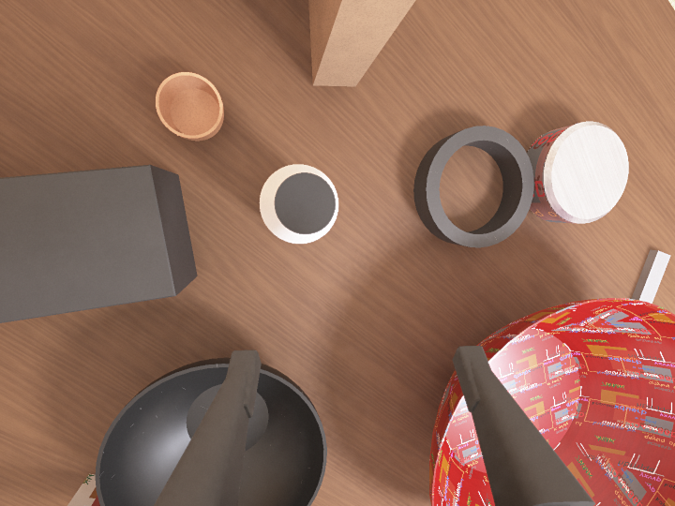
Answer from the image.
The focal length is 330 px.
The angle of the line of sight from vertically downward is 14 deg.
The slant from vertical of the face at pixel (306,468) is 28 deg.
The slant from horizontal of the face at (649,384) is 56 deg.
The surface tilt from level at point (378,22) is 90 deg.
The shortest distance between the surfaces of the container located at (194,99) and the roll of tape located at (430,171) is 6.2 in.
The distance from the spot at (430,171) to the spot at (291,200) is 5.7 in.
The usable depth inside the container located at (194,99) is 0.7 in.
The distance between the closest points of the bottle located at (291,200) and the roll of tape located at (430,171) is 3.2 in.
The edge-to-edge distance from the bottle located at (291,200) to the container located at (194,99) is 2.0 in.
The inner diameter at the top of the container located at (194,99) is 1.5 in.
